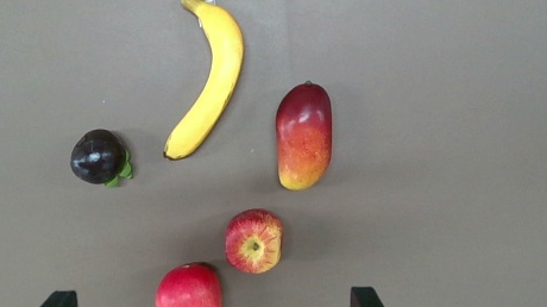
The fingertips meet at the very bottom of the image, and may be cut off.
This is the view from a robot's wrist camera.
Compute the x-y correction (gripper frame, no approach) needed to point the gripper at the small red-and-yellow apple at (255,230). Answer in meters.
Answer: Shift 0.019 meters to the right and 0.084 meters down.
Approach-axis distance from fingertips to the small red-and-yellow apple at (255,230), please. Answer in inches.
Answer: About 13.4 inches.
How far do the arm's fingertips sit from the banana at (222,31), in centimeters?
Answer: 39.1 centimeters, roughly.
